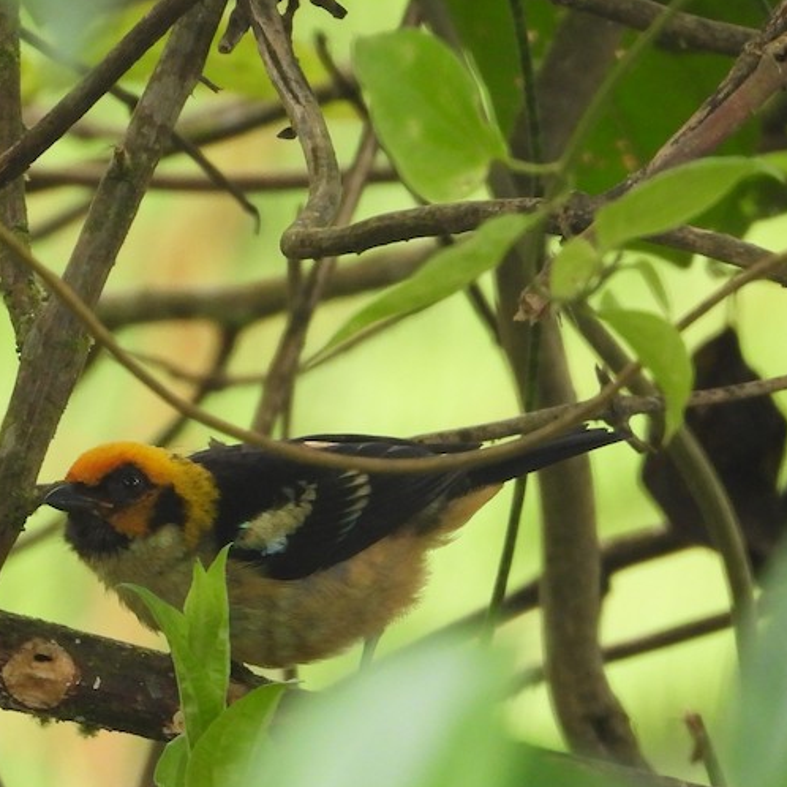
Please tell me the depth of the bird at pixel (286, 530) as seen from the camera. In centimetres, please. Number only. 64.7
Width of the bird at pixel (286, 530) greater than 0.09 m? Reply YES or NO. NO
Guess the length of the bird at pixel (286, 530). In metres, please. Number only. 0.130
